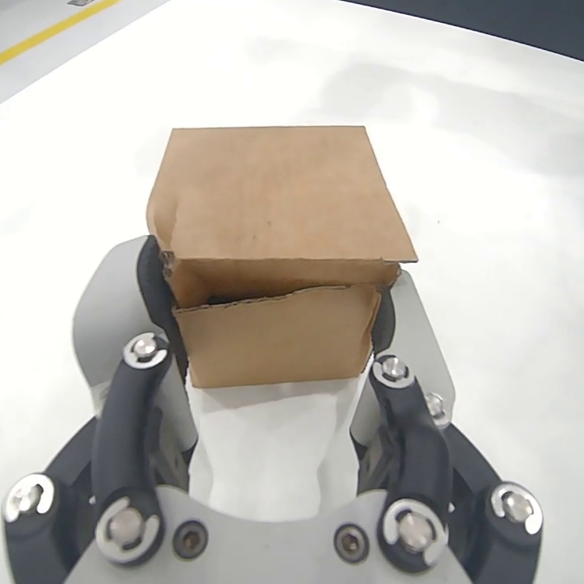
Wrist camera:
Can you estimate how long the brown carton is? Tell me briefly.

11.0 centimetres.

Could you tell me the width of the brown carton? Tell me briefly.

Somewhere near 7.3 centimetres.

